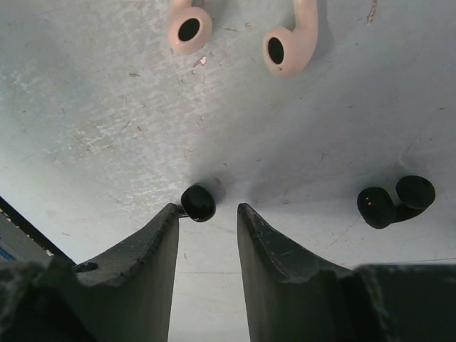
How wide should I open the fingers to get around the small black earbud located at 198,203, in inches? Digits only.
0.6

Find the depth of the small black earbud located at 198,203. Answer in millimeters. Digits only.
148

